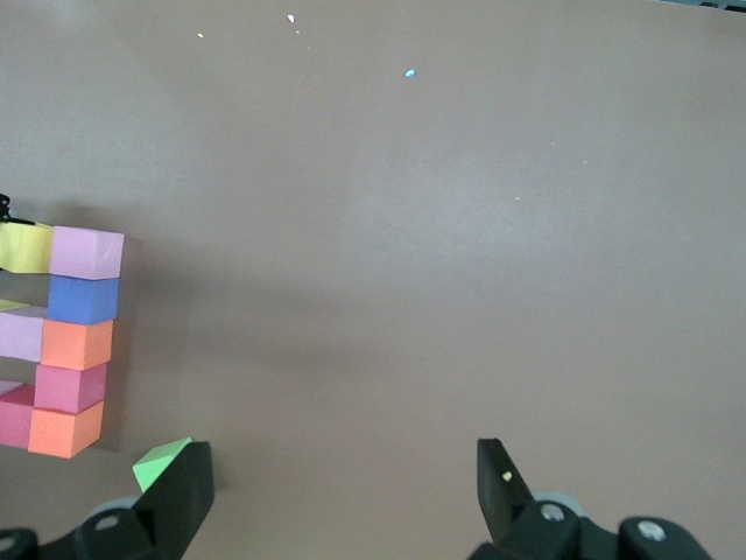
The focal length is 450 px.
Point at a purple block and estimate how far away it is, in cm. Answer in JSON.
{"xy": [21, 326], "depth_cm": 58.4}
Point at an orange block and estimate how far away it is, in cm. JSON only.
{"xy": [61, 434], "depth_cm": 59.4}
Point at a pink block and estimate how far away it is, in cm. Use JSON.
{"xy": [65, 390], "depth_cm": 59.4}
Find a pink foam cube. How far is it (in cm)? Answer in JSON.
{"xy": [16, 403], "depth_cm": 59.8}
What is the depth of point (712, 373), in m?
0.62
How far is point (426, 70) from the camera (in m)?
0.60
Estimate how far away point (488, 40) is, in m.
0.59
